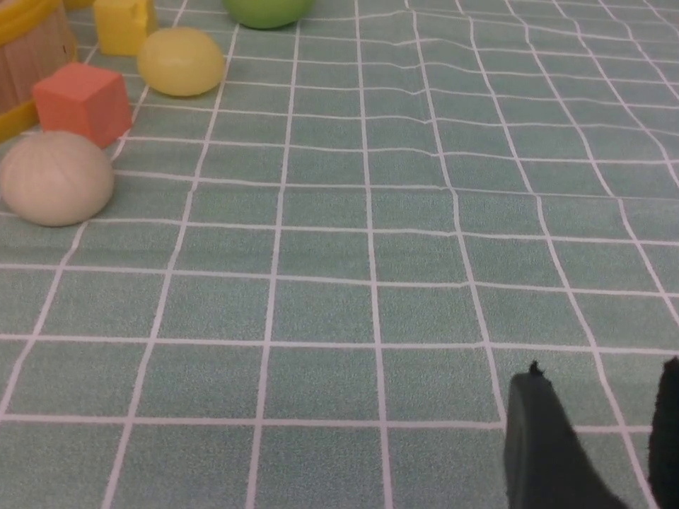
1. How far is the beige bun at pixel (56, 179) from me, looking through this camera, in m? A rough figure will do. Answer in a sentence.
The distance from the camera to the beige bun at pixel (56, 179) is 0.31 metres.
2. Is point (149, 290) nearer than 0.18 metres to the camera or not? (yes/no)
no
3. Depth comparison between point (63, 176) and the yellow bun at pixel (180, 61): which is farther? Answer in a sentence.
Of the two, point (63, 176) and the yellow bun at pixel (180, 61), the farther is the yellow bun at pixel (180, 61).
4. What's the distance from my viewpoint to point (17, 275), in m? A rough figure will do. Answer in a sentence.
Seen from the camera, point (17, 275) lies at a depth of 0.30 metres.
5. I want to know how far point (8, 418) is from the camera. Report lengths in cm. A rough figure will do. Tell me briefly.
The camera is separated from point (8, 418) by 25 centimetres.
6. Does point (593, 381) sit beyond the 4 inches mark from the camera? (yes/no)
yes
